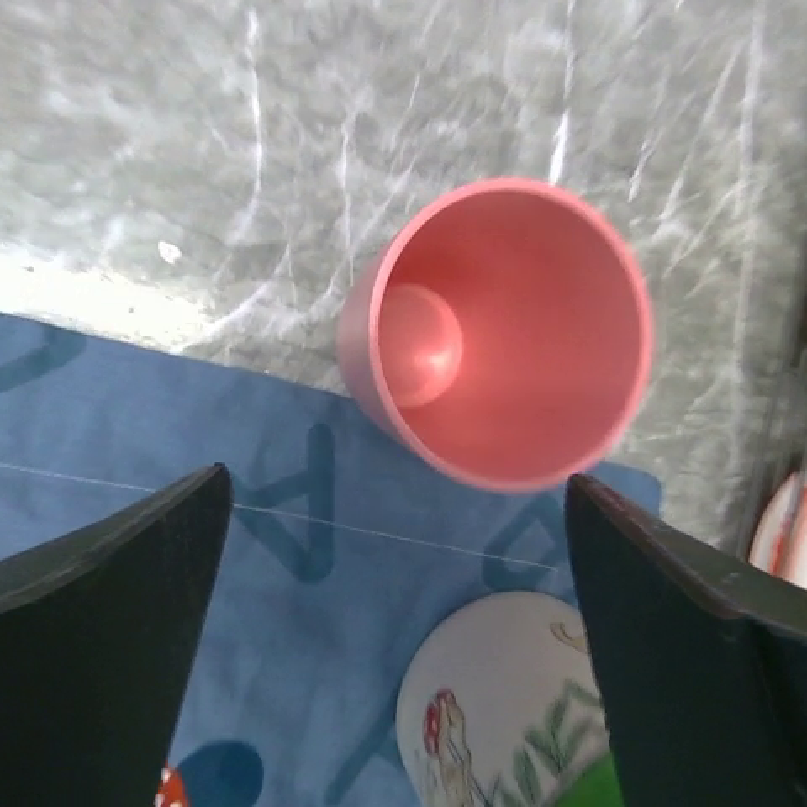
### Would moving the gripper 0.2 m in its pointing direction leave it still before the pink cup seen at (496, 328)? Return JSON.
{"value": false}

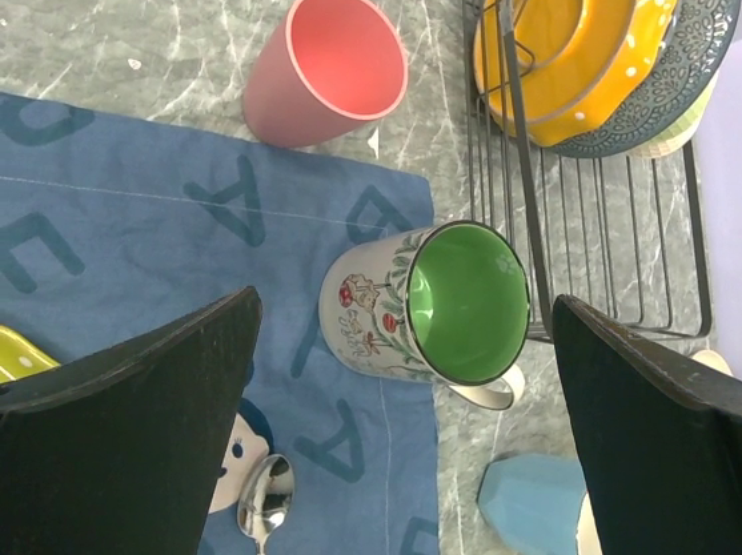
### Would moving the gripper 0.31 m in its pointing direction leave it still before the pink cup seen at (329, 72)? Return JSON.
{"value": false}

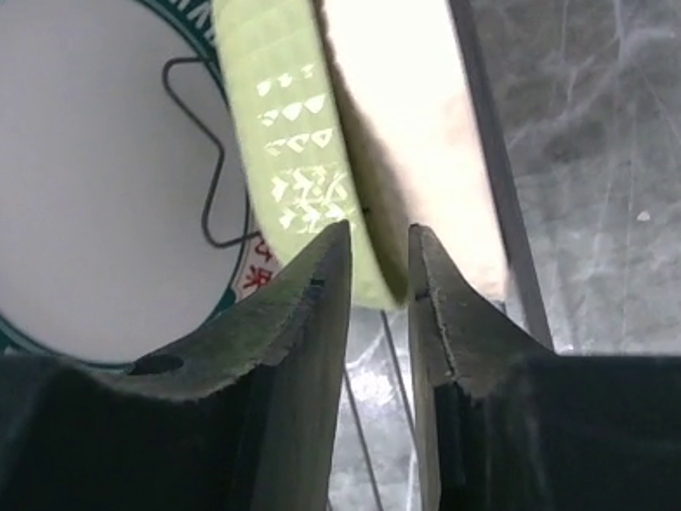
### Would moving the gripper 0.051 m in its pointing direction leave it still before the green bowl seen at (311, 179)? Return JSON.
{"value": false}

